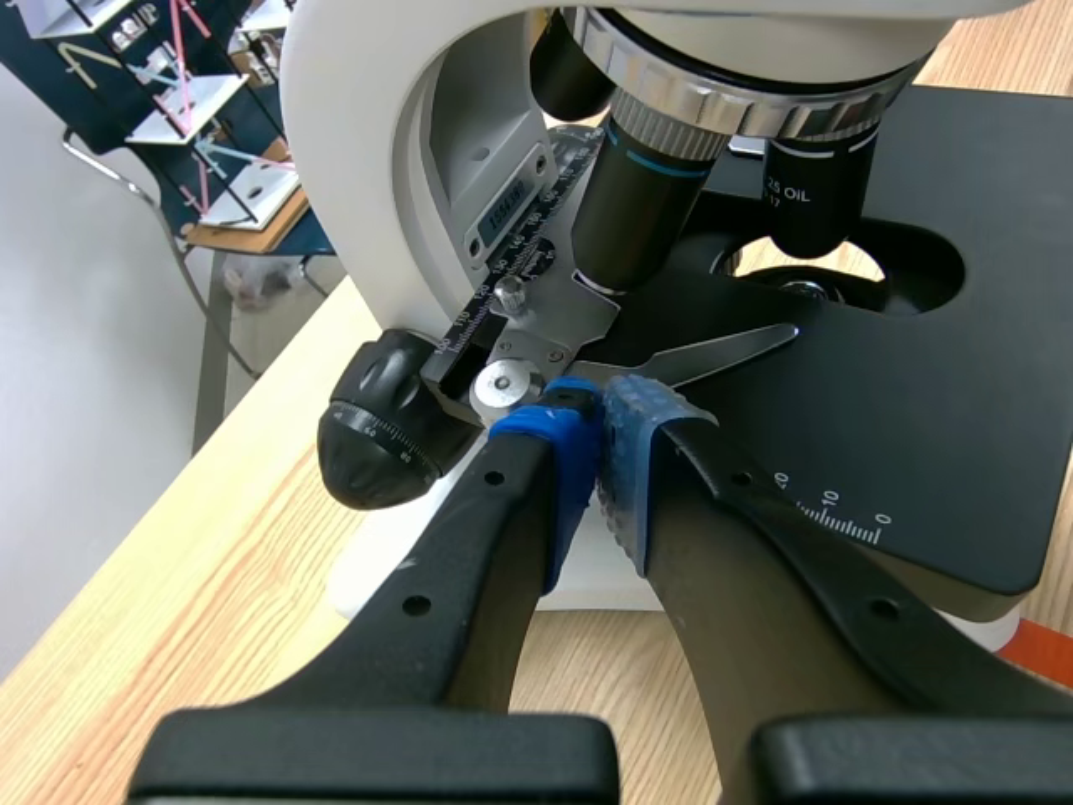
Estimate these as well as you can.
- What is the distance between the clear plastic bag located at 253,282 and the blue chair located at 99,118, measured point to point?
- 82.3 centimeters
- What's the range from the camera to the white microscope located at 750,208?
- 17.9 centimeters
